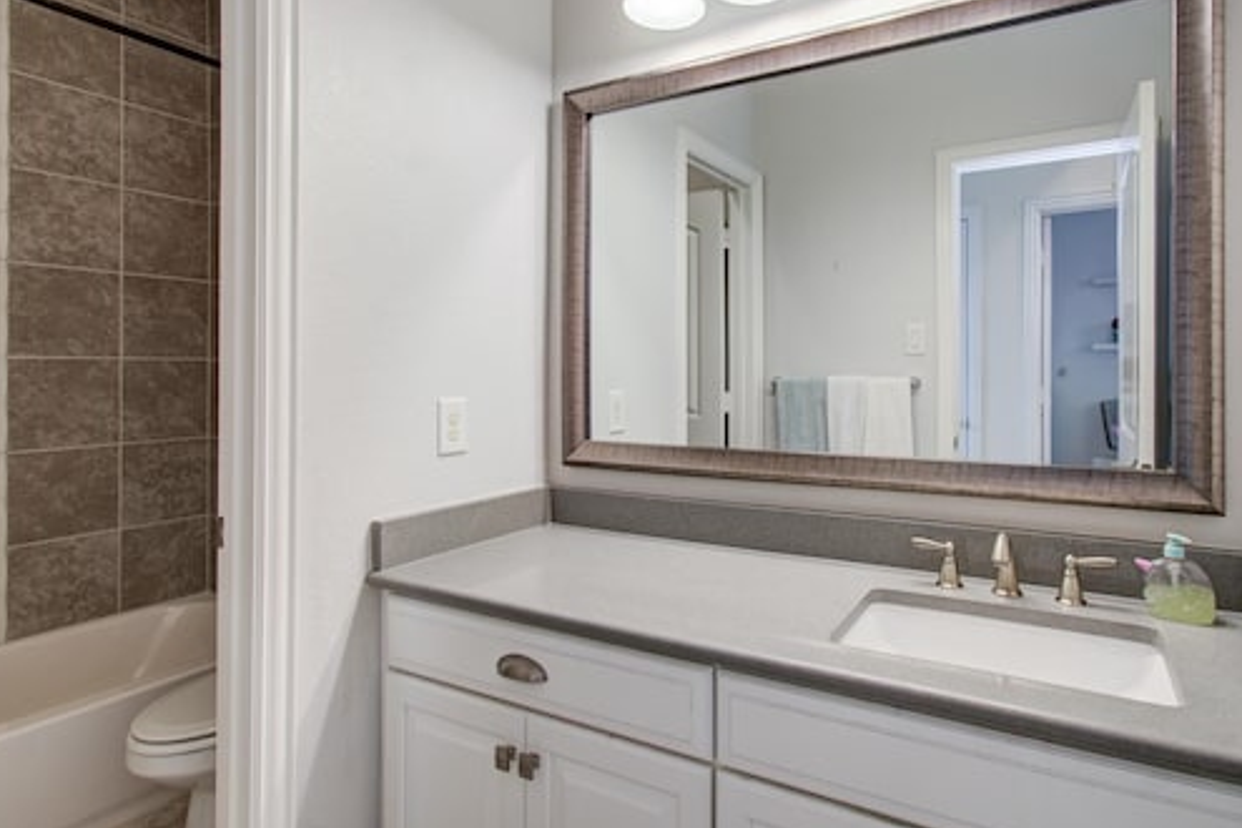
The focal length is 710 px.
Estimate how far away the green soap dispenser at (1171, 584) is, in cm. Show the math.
Opposite edges: (1176, 533), (1176, 622)
Actual size ≈ 13.8 cm
Size in the image = 622 − 533 = 89 px
Depth = focal length × actual size ÷ size in the image = 710 × 13.8 ÷ 89 = 110.1 cm
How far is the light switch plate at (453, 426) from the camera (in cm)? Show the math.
Opposite edges: (452, 396), (452, 456)
Actual size ≈ 13.1 cm
Size in the image = 456 − 396 = 60 px
Depth = focal length × actual size ÷ size in the image = 710 × 13.1 ÷ 60 = 155.0 cm
